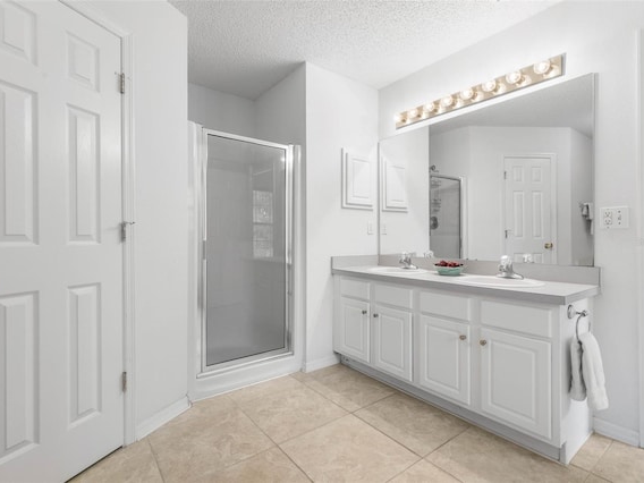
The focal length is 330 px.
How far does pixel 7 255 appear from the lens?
119 cm

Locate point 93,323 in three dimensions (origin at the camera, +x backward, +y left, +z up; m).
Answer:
(-1.47, 1.04, -0.37)

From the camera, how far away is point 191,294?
6.88 ft

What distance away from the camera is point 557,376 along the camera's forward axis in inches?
58.7

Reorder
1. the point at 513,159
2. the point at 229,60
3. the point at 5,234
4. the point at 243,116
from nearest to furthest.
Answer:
1. the point at 5,234
2. the point at 513,159
3. the point at 229,60
4. the point at 243,116

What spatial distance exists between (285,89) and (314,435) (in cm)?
263

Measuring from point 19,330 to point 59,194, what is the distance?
21.6 inches

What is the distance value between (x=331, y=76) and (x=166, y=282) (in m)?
2.07

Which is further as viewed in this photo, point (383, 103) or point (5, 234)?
point (383, 103)

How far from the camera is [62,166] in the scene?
4.43ft

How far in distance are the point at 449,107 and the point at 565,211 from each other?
1.08m

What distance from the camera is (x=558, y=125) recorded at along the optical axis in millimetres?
1944

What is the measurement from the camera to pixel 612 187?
174 cm

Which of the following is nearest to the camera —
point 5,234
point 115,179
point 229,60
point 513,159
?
point 5,234

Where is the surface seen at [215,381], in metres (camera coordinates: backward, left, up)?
(-2.18, 0.71, -0.93)

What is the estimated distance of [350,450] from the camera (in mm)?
1617

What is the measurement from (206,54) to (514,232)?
2.54 meters

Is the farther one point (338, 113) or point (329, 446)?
point (338, 113)

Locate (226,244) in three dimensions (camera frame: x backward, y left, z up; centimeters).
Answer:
(-232, 68, -2)

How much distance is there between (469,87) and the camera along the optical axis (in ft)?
7.71

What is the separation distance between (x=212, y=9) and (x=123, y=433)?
2.42 meters

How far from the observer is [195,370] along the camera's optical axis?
2.11 meters

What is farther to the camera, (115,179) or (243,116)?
(243,116)
